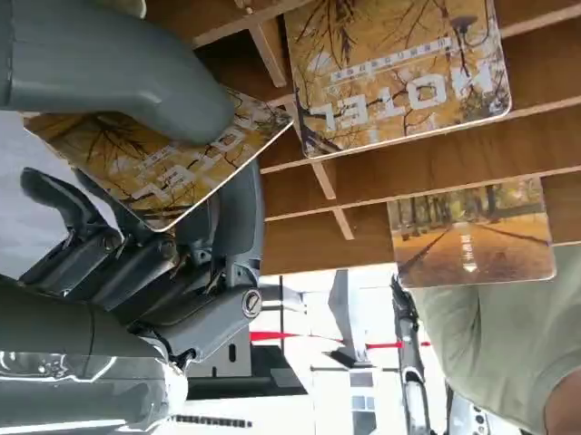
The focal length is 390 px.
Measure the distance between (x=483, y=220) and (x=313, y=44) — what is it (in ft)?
0.27

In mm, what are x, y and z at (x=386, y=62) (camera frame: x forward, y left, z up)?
(102, -24, 39)

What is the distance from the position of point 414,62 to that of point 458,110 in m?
0.02

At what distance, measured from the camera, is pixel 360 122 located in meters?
0.10

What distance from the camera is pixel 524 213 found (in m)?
0.14

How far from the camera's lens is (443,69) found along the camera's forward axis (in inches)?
3.83

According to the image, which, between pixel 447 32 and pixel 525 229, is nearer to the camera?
pixel 447 32

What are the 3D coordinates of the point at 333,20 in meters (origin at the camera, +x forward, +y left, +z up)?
(0.106, -0.011, 0.053)

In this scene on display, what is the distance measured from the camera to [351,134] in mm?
104

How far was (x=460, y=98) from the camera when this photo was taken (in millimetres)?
96

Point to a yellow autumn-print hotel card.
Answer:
[162,163]

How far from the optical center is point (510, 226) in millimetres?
138

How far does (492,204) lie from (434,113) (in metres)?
0.06

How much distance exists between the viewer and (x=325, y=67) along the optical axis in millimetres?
107

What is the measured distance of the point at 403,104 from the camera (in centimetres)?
10.0

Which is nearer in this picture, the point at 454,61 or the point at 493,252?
the point at 454,61
